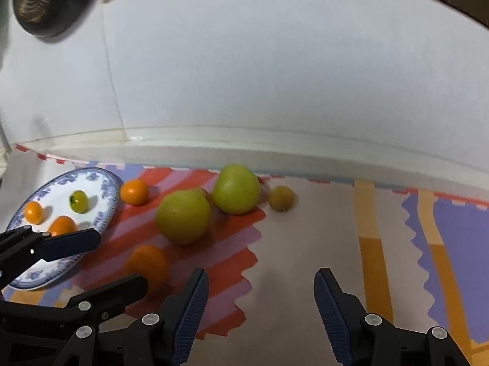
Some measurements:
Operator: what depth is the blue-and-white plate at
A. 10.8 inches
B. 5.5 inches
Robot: A
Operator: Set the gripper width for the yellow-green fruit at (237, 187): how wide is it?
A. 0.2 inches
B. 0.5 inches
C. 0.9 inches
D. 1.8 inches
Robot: D
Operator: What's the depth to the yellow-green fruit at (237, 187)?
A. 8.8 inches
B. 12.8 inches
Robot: A
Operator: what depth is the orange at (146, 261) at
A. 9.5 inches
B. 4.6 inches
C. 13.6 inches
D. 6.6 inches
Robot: D
